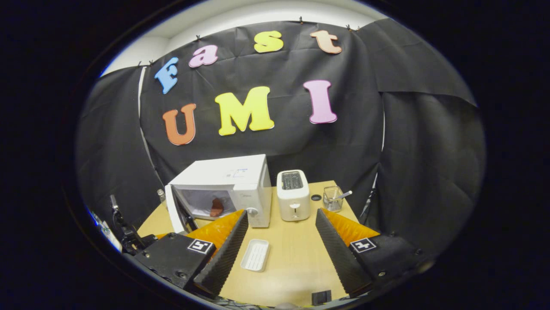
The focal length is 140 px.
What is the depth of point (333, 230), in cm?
9.1
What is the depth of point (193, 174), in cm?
53.2
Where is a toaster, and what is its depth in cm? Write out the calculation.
Location: (292, 195)
Endpoints: (277, 197), (309, 194)
Size in the image = √((309 − 277)² + (197 − 194)²) = 32 px
True size ≈ 12.0 cm
Depth = focal length × true size / size in the image = 140 × 12.0 / 32 = 52.5 cm
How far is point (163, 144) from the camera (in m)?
0.819
